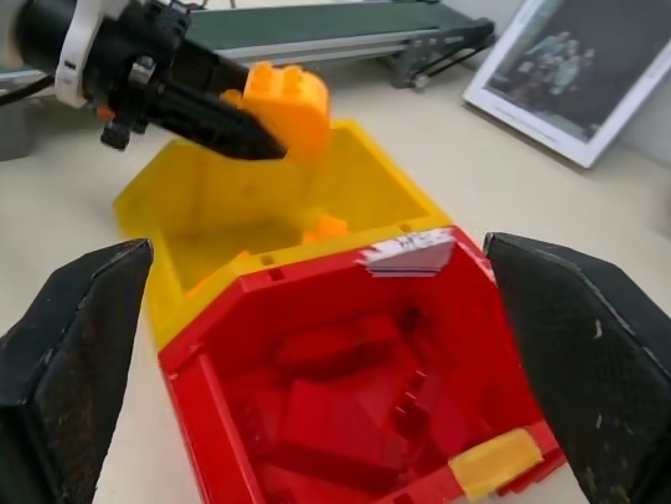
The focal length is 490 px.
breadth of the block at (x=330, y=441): 4 cm.
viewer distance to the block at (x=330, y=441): 22 cm.
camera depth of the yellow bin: 34 cm.
